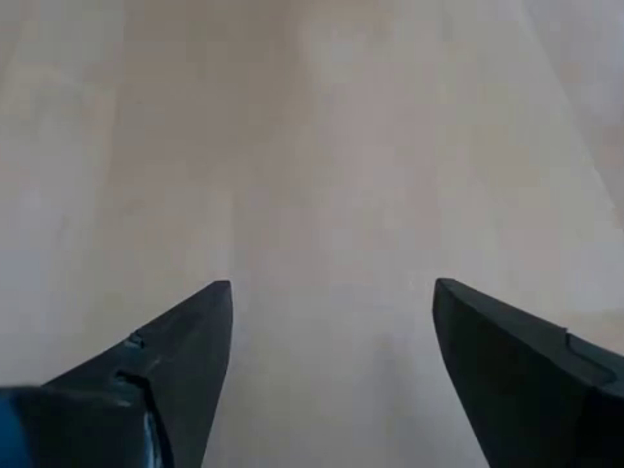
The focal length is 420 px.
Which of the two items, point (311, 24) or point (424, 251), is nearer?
point (424, 251)

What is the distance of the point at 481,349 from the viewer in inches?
3.33

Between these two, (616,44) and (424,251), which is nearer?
(424,251)

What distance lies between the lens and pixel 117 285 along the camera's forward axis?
147 mm

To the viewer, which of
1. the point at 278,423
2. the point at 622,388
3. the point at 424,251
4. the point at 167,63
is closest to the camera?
the point at 622,388

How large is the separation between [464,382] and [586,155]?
13.9 cm

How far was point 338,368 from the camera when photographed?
14.0 centimetres

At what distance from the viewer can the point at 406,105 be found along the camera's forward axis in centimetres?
19.0

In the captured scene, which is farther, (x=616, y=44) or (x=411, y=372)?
(x=616, y=44)

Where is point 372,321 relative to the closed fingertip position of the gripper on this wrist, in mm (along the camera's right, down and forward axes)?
(16, 12, 39)

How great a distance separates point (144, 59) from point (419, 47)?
0.429 feet

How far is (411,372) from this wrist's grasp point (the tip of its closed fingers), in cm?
5.1

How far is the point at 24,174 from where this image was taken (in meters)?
0.163

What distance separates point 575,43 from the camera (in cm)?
21.3

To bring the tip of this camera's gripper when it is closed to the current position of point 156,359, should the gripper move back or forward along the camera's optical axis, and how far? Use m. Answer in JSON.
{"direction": "back", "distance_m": 0.045}

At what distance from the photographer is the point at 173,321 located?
7.9cm

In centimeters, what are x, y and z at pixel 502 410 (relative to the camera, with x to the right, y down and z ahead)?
(3.5, 3.2, 7.9)

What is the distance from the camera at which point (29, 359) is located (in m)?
0.134

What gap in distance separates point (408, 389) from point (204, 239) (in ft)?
0.289

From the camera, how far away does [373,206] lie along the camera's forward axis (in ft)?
0.550

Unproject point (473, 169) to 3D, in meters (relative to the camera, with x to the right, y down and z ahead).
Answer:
(0.066, -0.026, 0.177)

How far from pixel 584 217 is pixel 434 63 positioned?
0.095 m

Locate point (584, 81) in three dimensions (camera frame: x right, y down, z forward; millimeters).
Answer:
(126, -71, 202)

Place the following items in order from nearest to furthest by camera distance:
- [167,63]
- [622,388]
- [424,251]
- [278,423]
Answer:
[622,388], [278,423], [424,251], [167,63]

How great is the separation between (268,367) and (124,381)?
0.084m

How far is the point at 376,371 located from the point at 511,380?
0.070 meters

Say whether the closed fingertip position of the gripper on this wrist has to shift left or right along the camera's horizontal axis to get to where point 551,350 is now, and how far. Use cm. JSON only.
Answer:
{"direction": "right", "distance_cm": 3.4}
